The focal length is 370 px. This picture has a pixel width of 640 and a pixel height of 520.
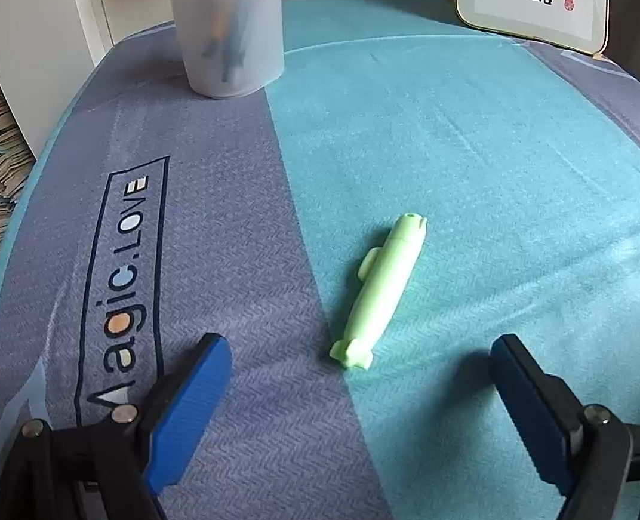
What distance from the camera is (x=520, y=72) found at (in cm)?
23.9

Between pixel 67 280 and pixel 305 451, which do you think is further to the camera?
pixel 67 280

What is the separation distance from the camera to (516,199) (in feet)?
0.511

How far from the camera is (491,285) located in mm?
130

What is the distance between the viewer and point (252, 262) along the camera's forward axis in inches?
5.62

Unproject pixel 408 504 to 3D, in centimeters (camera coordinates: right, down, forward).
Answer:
(2.4, 7.3, 8.9)

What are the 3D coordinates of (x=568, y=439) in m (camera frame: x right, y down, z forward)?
(0.051, 0.040, 0.058)

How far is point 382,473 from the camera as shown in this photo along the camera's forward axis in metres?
0.095

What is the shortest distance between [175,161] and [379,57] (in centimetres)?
17.3

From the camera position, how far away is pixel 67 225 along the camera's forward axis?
16.1 centimetres

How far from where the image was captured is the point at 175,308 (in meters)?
0.131

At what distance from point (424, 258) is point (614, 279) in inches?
3.57

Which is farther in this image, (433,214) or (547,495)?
(433,214)

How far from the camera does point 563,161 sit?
0.172 meters

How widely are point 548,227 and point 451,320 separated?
7.2 centimetres

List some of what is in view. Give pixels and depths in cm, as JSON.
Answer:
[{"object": "frosted pen cup", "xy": [227, 27], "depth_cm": 18.4}, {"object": "light green highlighter", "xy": [383, 291], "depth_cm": 11.9}, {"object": "round table", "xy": [514, 135], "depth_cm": 18.7}]

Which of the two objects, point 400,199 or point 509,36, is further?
point 509,36

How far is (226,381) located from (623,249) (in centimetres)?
18.4
